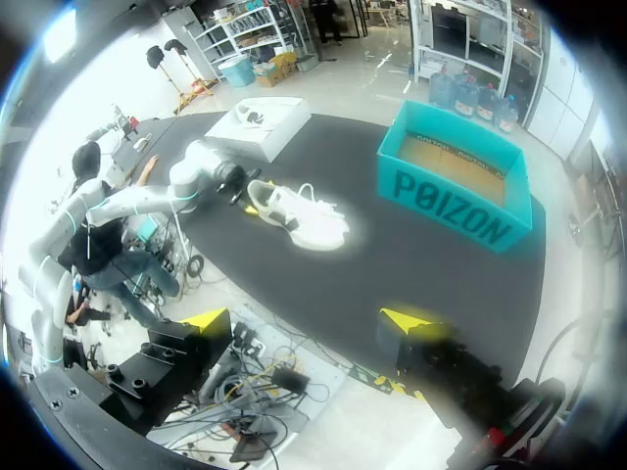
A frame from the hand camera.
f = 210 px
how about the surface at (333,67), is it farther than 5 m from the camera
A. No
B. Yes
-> A. No
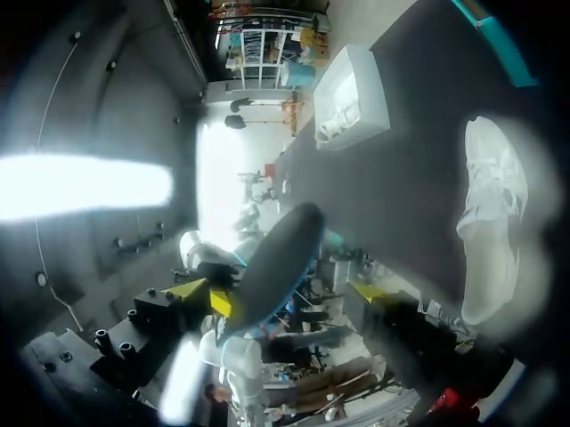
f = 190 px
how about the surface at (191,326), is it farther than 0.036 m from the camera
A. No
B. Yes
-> B. Yes
